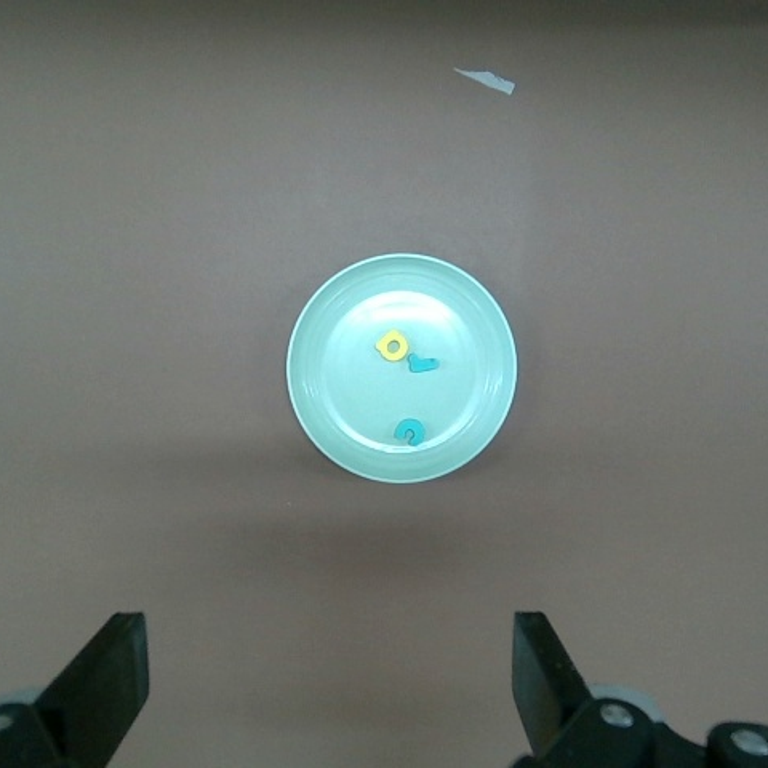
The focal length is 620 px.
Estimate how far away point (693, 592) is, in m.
0.580
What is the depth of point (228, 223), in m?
0.546
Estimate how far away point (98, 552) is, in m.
0.571
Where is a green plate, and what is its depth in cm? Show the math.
Position in the image: (400, 348)
Endpoints: (287, 368), (516, 368)
Apparent span = 516 - 287 = 229 px
Physical span ≈ 19.7 cm
Distance from the camera = focal length * physical span / apparent span = 620 * 19.7 / 229 = 53.3 cm
